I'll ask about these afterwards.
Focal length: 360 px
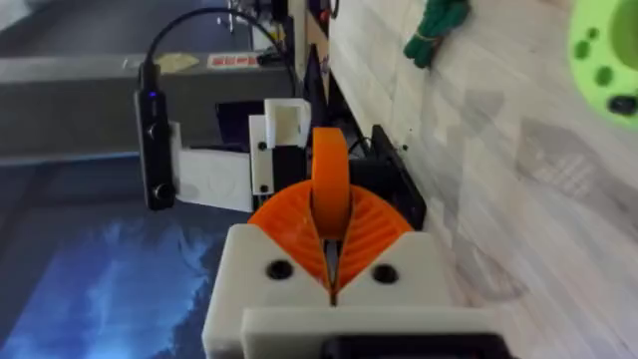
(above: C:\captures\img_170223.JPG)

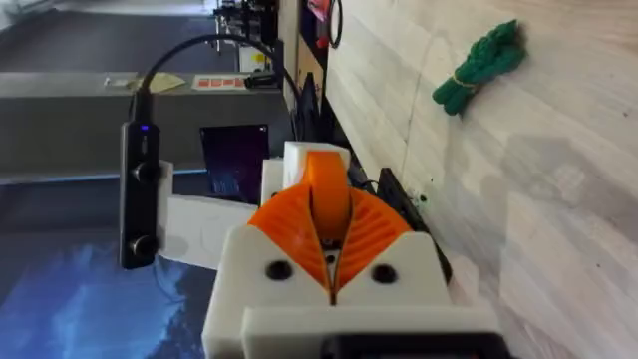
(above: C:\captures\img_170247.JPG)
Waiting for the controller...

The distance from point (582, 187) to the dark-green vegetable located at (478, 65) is 0.12 m.
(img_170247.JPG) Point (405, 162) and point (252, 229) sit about 0.35 m from each other.
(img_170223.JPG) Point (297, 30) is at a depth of 2.52 m.
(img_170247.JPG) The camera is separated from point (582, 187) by 0.23 m.
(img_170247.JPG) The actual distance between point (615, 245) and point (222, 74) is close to 3.65 m.
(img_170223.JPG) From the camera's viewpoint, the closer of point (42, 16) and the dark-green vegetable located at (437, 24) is the dark-green vegetable located at (437, 24).
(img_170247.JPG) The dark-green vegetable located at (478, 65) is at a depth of 0.28 m.
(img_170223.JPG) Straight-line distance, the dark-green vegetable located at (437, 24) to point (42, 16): 5.19 m.
